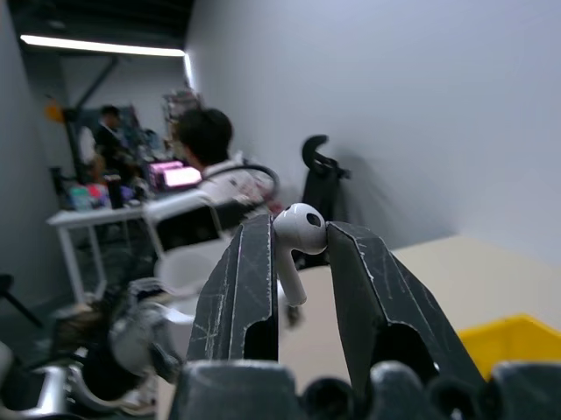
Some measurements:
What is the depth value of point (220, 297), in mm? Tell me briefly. The z-distance from the camera to point (220, 297) is 64 mm.
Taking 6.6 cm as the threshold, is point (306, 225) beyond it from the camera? Yep
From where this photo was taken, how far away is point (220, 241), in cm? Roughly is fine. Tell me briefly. The camera is separated from point (220, 241) by 24 cm.
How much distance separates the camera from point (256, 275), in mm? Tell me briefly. Point (256, 275) lies at roughly 68 mm from the camera.
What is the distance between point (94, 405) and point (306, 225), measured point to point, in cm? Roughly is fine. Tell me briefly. Going straight from point (94, 405) to point (306, 225) covers 32 cm.
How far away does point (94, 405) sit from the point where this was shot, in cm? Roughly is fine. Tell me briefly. Seen from the camera, point (94, 405) lies at a depth of 30 cm.
